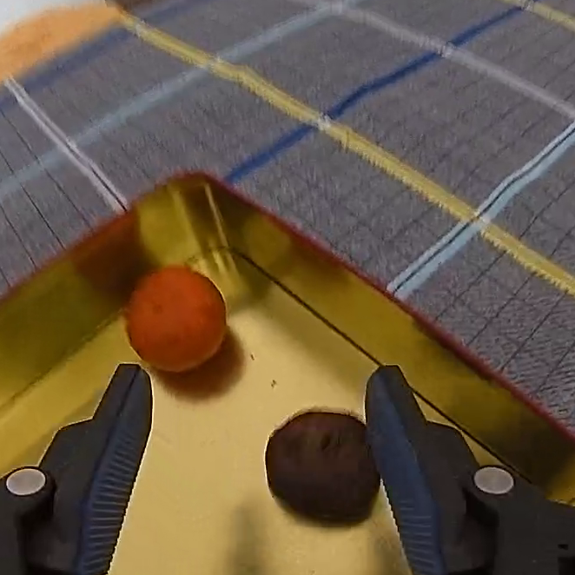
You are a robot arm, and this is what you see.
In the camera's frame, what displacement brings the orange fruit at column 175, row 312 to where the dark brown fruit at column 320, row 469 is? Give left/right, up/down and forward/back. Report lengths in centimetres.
Right: 4.6 cm, down: 4.2 cm, back: 3.6 cm.
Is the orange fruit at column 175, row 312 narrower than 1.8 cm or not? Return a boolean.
False
